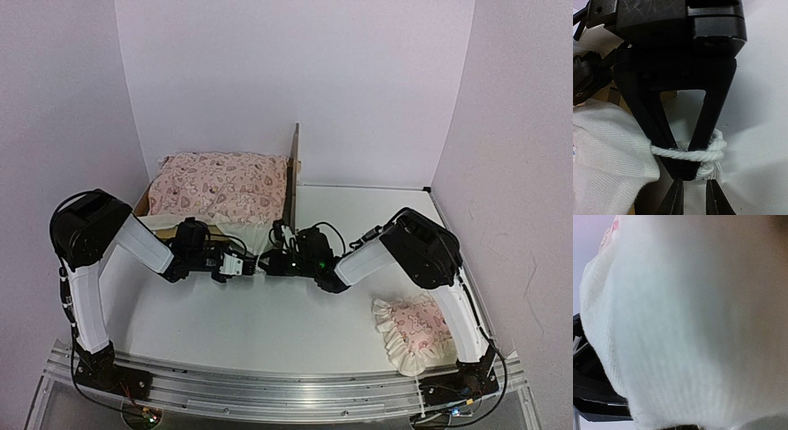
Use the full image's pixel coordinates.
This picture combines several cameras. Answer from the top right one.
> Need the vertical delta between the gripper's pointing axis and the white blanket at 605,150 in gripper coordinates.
2.8 centimeters up
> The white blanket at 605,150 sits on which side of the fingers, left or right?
left
